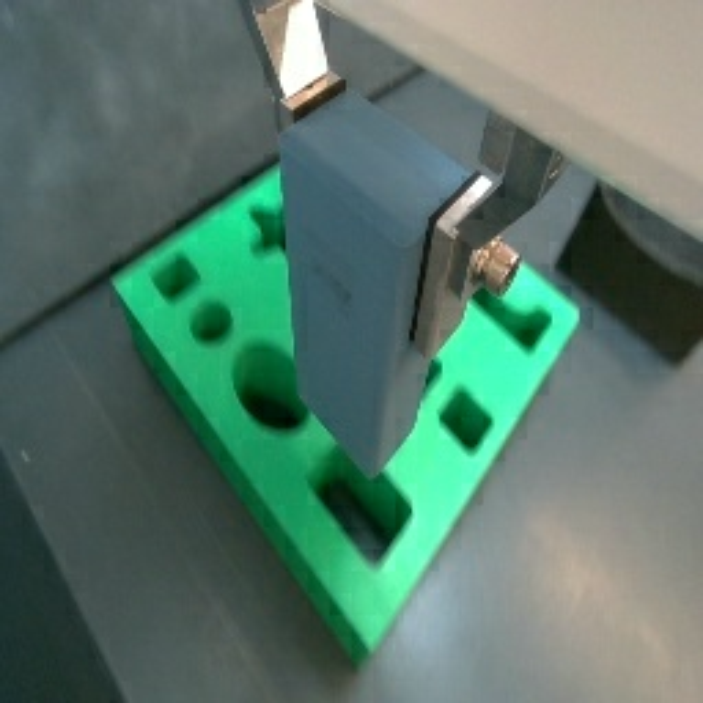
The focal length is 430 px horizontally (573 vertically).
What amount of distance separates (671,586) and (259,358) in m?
0.285

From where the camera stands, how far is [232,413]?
243mm

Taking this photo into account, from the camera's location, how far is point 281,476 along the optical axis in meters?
0.229

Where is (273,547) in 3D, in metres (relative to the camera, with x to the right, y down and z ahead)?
(-0.042, 0.088, 0.259)

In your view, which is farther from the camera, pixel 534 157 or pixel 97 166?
pixel 97 166

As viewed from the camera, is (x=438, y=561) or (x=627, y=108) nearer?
(x=627, y=108)

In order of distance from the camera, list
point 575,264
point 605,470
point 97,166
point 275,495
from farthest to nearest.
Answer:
1. point 575,264
2. point 97,166
3. point 605,470
4. point 275,495

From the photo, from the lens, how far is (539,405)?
32.5 cm

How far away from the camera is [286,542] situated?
22.6cm

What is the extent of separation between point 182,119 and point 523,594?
374mm

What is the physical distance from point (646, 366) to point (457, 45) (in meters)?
0.368

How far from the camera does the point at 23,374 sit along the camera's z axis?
296 mm

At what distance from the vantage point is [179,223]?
1.218 feet

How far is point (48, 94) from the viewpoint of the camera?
30.5cm

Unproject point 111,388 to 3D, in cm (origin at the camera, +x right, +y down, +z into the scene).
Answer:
(-16.1, 1.8, 29.7)

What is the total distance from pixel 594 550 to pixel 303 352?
0.231 m

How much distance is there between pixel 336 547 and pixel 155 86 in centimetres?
31.1

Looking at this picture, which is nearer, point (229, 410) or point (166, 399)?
point (229, 410)

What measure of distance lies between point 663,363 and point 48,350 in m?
0.483

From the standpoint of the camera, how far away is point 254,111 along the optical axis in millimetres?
405

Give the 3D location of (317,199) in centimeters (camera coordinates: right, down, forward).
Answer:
(-0.7, -3.3, 12.1)

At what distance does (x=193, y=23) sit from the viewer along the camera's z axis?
36.1cm

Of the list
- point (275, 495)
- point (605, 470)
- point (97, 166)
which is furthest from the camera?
point (97, 166)
